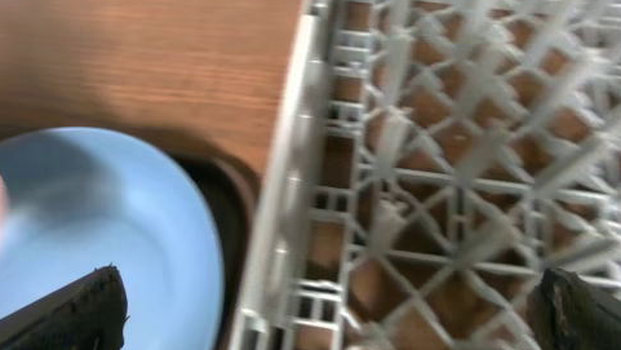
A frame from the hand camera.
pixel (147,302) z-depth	26.7 cm
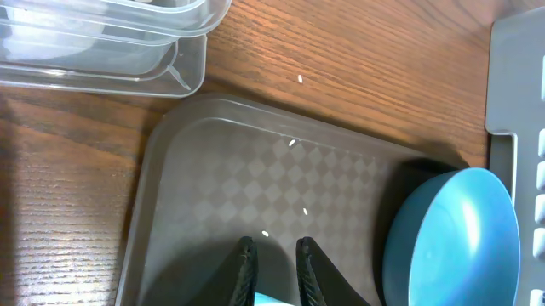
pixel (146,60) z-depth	17.1 cm
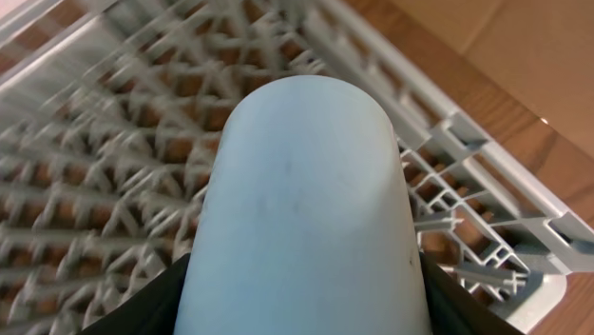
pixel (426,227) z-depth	26.1 cm
